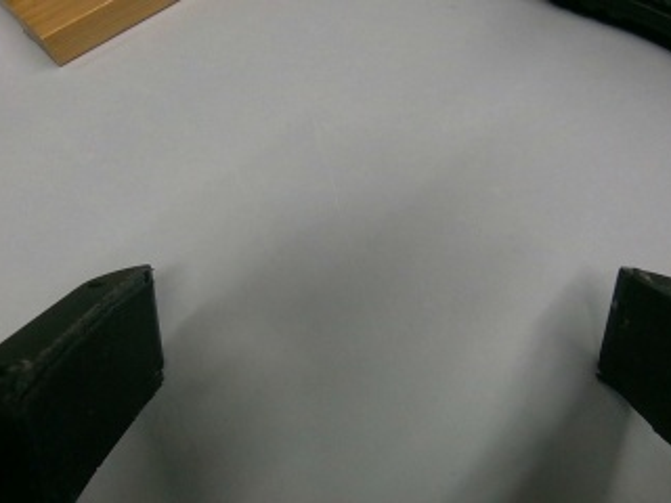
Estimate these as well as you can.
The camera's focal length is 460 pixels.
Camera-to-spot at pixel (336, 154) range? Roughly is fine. 5 inches.
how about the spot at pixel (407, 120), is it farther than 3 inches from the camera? Yes.
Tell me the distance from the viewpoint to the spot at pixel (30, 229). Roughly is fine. 5 inches.
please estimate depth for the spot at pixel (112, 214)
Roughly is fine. 5 inches.
